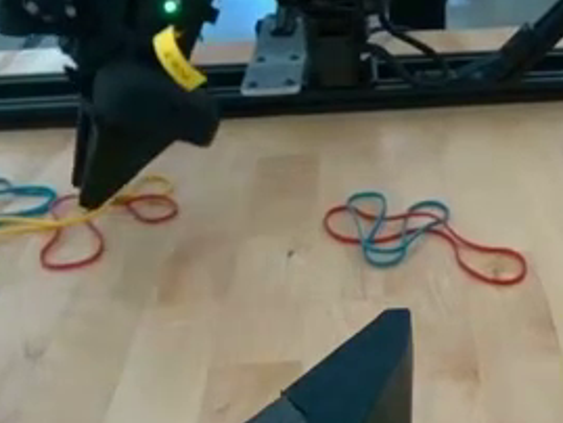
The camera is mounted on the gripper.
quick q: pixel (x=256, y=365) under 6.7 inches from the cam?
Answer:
No
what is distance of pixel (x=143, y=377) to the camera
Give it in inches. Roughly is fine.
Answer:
Approx. 15 inches
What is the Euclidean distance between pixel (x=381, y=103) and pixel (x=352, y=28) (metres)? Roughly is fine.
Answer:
Approx. 0.07 metres
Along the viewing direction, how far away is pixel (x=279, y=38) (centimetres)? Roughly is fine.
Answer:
Approx. 67 centimetres
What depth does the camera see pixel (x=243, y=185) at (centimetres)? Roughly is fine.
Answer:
Approx. 52 centimetres
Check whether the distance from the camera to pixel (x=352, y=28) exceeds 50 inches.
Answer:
No
